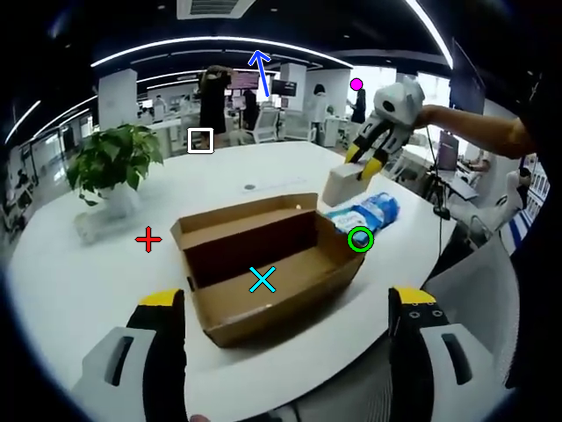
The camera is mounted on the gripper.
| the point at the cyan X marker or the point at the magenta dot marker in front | point at the cyan X marker |
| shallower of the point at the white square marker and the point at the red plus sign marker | point at the red plus sign marker |
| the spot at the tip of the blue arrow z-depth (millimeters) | 4180 |
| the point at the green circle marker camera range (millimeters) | 429 |
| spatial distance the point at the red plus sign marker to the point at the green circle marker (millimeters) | 555 |
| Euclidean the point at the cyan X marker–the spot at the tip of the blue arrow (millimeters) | 6319 |
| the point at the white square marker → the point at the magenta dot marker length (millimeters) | 4960 |
